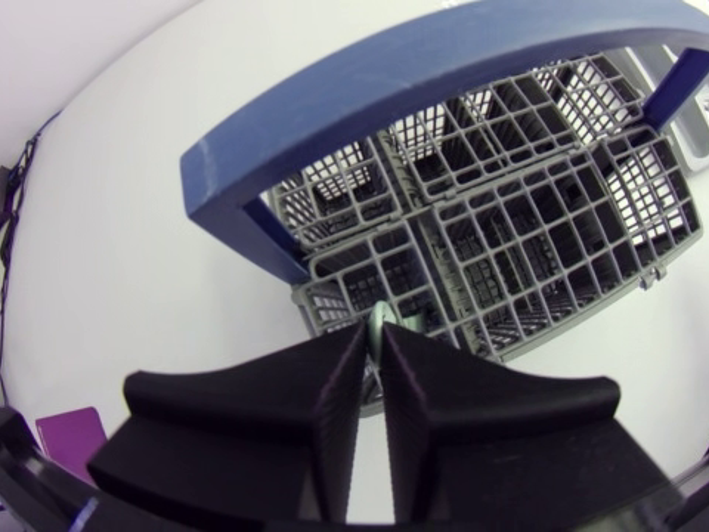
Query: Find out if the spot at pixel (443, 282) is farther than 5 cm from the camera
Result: yes
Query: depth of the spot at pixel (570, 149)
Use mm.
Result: About 129 mm.
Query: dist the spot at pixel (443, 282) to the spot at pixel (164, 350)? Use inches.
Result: ~11.1 in
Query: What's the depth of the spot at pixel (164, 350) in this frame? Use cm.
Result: Close to 28.6 cm.
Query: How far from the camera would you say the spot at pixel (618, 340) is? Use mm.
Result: 214 mm, roughly.
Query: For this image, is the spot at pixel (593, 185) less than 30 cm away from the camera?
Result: yes
